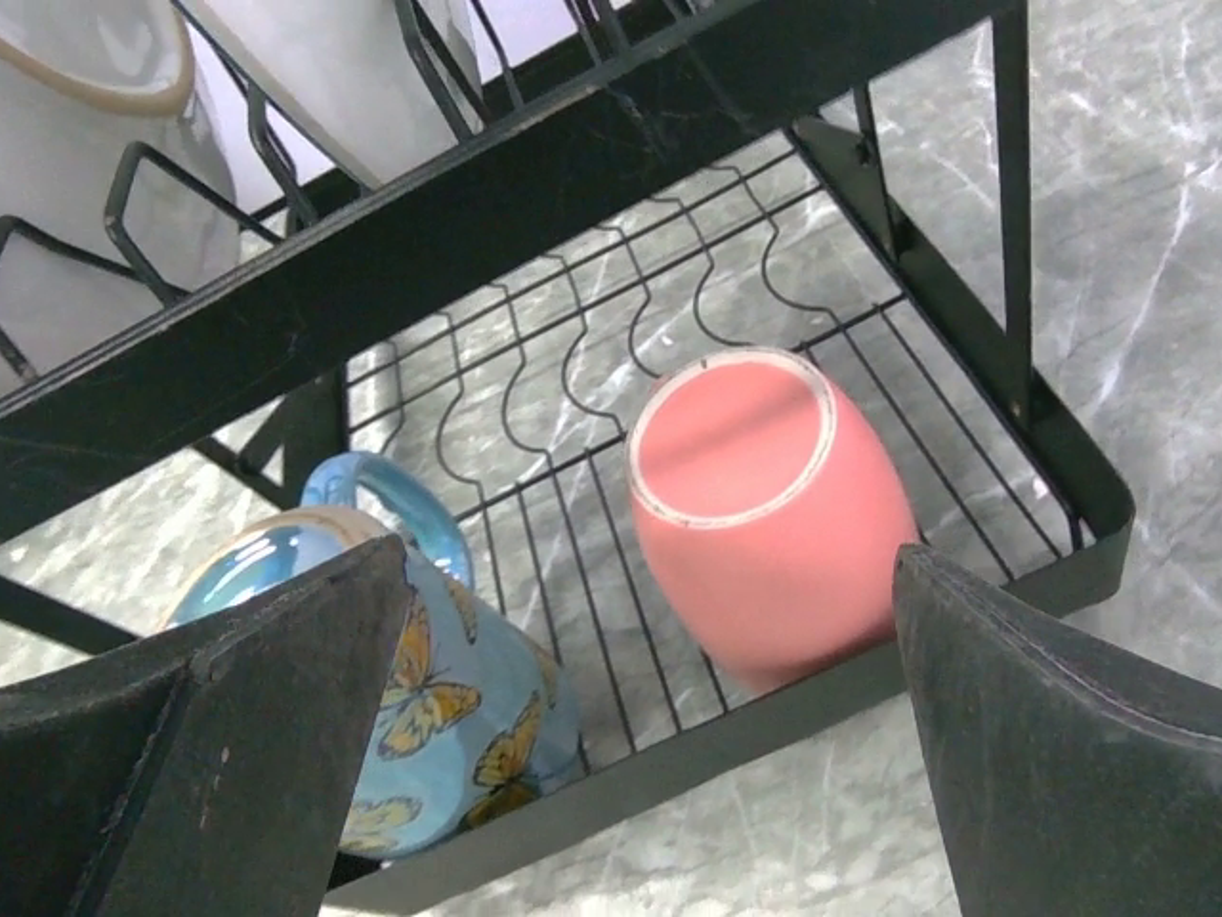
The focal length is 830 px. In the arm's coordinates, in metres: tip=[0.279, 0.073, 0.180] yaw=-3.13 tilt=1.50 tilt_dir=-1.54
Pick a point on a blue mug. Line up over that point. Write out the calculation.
Blue mug: at (474, 736)
Going straight down, the gripper lands at: (839, 792)
Gap right in the image ≈ -0.086 m
Gap up in the image ≈ 0.001 m
Image right, in the arm's axes = (cos(yaw), sin(yaw)) = (cos(-3.13), sin(-3.13)) = (-1.000, -0.012)
Image up, in the arm's axes = (-sin(yaw), cos(yaw)) = (0.012, -1.000)
Move = gap right * image right + gap up * image up = -0.086 * (-1.000, -0.012) + 0.001 * (0.012, -1.000) = (0.086, 0.000) m
Goal = tip + move = (0.279, 0.073) + (0.086, 0.000) = (0.365, 0.073) m
Length of the move = sqrt(0.086^2 + 0.000^2) = 0.086 m
Lined up before moving (within 0.02 m)? 0.086 >= 0.02, so no
